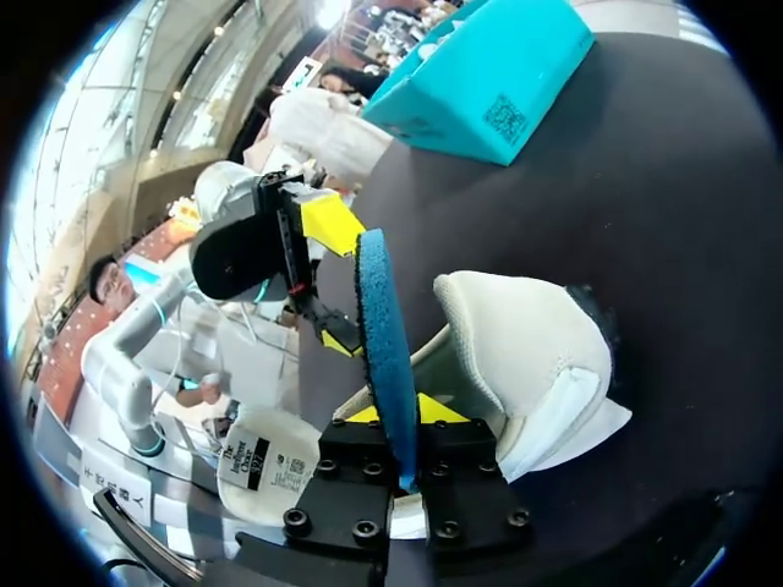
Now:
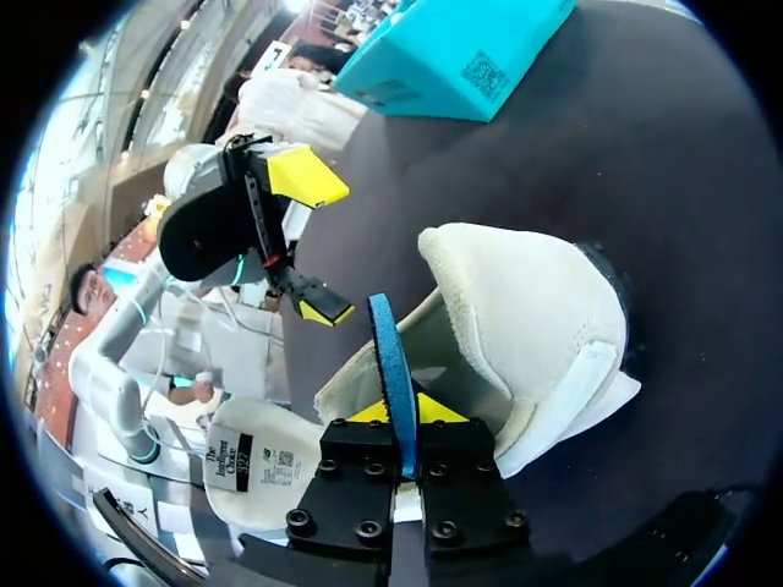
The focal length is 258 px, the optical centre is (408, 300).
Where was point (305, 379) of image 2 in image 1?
[318, 396]
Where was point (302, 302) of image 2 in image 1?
[324, 331]
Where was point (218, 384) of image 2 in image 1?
[225, 389]
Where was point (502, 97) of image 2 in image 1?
[521, 140]
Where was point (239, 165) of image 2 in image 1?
[272, 201]
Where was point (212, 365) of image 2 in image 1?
[223, 369]
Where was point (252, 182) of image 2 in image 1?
[284, 217]
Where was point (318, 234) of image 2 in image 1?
[342, 263]
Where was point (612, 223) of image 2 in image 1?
[614, 273]
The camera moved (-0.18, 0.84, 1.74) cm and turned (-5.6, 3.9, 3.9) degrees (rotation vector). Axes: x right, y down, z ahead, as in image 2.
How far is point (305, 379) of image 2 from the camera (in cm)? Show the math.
Same point in image 1: (318, 396)
Lens distortion: too large to triangulate
Estimated depth: about 46.8 cm
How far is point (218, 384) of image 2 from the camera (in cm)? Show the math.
Same point in image 1: (225, 389)
Lens distortion: too large to triangulate
Estimated depth: about 73.2 cm
